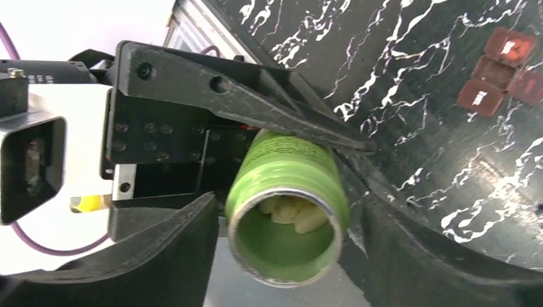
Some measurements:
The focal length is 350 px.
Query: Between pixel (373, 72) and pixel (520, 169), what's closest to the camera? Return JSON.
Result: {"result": "pixel (520, 169)"}
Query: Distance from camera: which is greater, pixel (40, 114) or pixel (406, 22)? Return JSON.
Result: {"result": "pixel (406, 22)"}
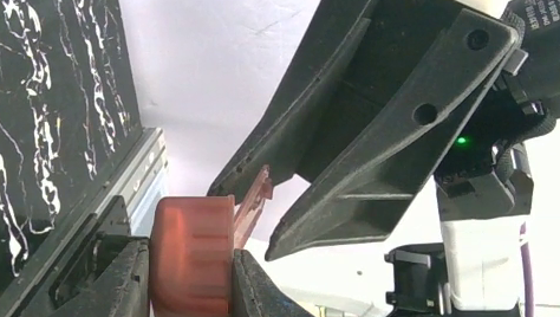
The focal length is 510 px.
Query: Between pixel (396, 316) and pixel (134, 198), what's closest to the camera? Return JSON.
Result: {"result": "pixel (396, 316)"}
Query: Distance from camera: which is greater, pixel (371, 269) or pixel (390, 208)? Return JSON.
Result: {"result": "pixel (371, 269)"}
